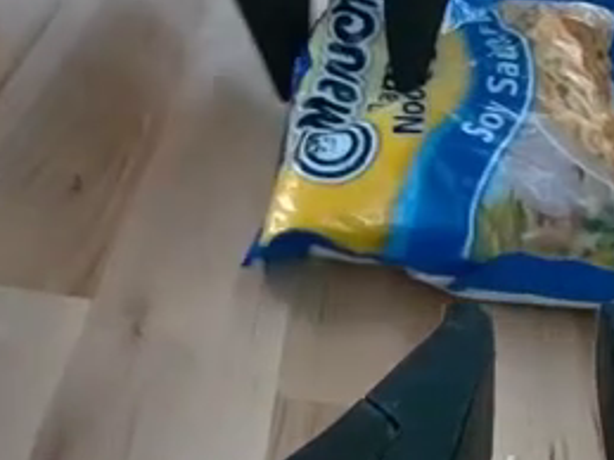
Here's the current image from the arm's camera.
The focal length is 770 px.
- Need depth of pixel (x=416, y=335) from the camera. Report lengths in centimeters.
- 20 cm
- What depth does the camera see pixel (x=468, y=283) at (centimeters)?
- 20 cm
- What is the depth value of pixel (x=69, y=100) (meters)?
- 0.24 m
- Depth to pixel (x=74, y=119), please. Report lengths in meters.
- 0.23 m
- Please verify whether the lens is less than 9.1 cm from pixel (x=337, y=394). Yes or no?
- No
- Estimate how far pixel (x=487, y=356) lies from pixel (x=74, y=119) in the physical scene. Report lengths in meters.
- 0.18 m
